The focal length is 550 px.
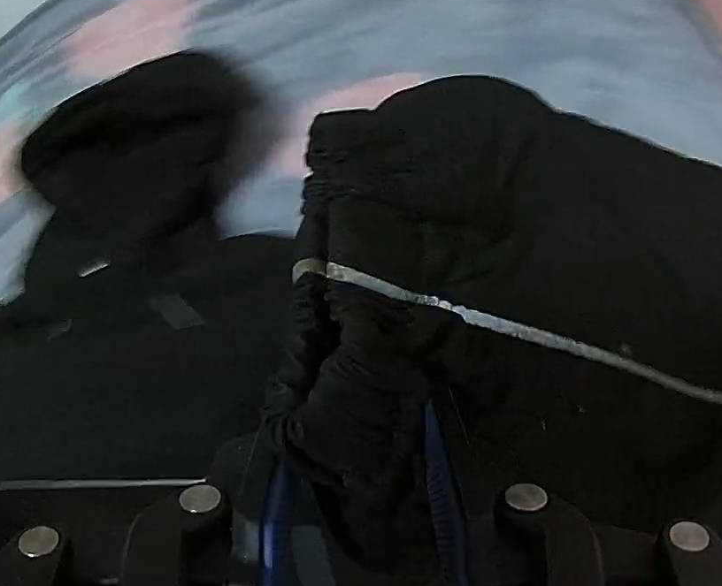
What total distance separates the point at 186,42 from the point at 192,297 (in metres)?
0.385

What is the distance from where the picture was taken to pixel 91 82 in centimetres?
61.9

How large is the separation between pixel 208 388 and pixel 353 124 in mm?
265

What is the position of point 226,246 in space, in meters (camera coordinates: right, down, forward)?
(-0.104, -0.036, 0.411)

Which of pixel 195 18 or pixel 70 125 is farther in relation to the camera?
pixel 195 18

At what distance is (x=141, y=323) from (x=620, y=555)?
0.392 meters

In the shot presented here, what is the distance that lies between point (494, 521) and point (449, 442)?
0.067 feet

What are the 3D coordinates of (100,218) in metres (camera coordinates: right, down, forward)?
(-0.241, -0.066, 0.457)

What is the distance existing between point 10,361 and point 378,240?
0.437m

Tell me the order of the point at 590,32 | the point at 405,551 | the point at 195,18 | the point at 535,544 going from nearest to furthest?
the point at 535,544
the point at 405,551
the point at 590,32
the point at 195,18

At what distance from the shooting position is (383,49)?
0.495 meters

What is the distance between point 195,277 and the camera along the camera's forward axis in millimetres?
396

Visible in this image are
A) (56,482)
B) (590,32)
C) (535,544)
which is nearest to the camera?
(535,544)

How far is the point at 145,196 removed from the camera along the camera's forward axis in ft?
1.494

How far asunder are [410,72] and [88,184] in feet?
1.092

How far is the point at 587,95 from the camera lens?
0.403 metres

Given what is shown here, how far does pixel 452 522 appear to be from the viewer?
78 millimetres

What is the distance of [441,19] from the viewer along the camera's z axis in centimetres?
49.3

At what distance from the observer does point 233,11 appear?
59.3 centimetres

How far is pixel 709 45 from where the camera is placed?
0.369 metres

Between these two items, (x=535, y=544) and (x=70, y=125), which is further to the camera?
(x=70, y=125)

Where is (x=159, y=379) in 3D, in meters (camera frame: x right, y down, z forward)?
(-0.145, 0.064, 0.370)

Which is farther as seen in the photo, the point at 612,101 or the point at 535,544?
the point at 612,101
